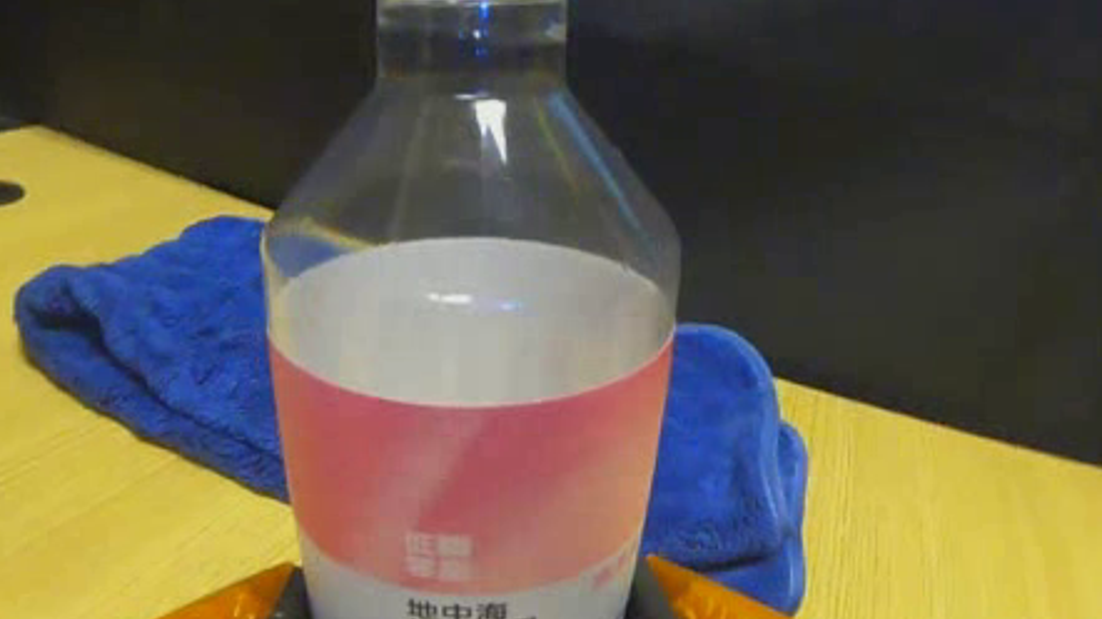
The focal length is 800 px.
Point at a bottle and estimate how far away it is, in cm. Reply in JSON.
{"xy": [464, 245], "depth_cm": 8.7}
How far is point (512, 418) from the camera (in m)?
0.086
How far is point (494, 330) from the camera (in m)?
0.085
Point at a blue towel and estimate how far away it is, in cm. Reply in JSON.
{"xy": [143, 325], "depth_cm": 31.2}
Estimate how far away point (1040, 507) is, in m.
0.294
